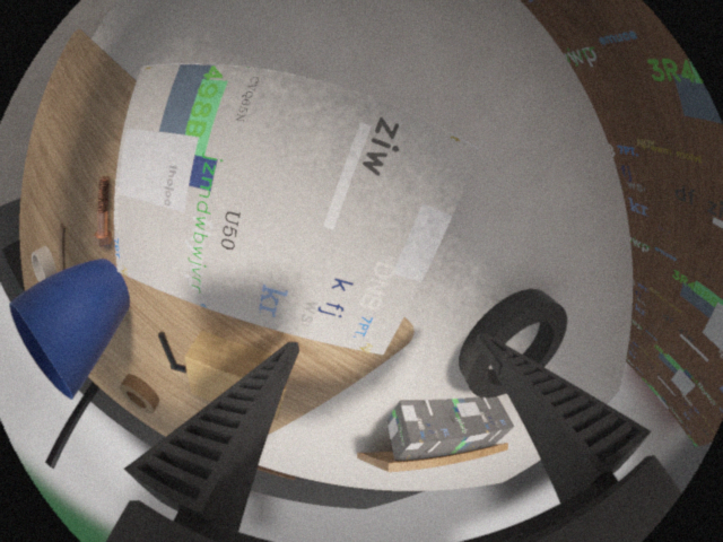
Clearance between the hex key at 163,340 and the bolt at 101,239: 8.6 cm
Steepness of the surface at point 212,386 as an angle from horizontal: 0 deg
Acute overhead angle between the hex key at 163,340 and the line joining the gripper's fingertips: 80 deg
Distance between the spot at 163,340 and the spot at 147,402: 12.6 cm
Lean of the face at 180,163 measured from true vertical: 90 deg
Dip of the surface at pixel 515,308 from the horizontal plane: 89 deg
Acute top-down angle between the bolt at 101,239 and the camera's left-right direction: 67 deg
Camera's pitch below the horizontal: 65 deg
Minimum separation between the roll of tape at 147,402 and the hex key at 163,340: 8.5 cm
